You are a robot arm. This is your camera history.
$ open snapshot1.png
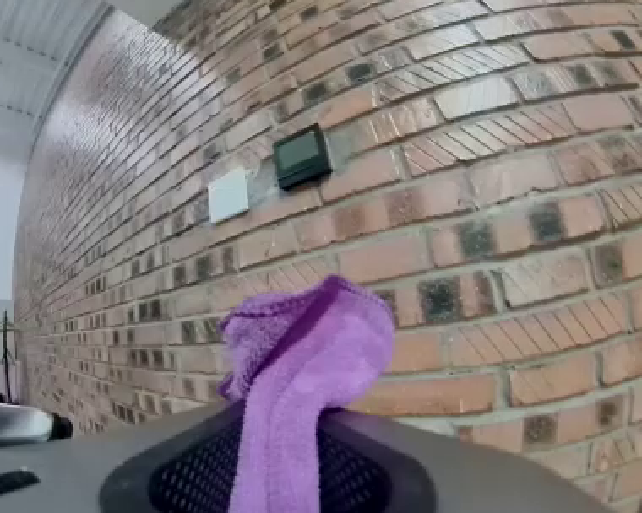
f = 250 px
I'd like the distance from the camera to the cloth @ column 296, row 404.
around 8.1 centimeters
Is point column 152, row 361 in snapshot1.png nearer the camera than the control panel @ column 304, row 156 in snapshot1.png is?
no
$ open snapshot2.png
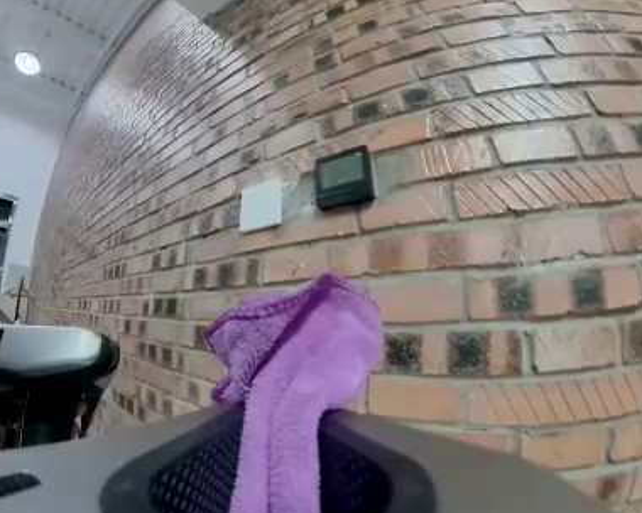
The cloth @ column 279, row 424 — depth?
around 7.7 centimeters
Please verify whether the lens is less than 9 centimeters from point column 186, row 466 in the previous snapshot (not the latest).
yes
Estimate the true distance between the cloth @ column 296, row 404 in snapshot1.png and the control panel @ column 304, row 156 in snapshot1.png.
around 37.4 centimeters
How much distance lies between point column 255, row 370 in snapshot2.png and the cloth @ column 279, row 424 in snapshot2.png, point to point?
around 2.3 centimeters
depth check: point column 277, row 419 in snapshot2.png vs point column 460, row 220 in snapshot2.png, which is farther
point column 460, row 220 in snapshot2.png
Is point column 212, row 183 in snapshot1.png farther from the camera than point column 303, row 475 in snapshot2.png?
yes
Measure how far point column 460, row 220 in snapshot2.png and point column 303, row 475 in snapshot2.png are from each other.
around 32.4 centimeters
